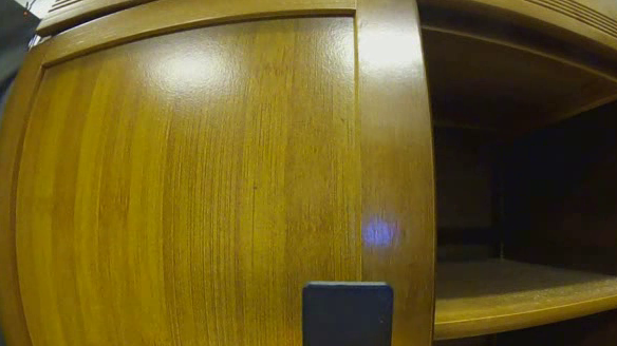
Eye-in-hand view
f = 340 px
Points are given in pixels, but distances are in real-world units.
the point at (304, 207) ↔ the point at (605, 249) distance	329 mm
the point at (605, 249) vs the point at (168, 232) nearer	the point at (168, 232)
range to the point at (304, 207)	144 mm
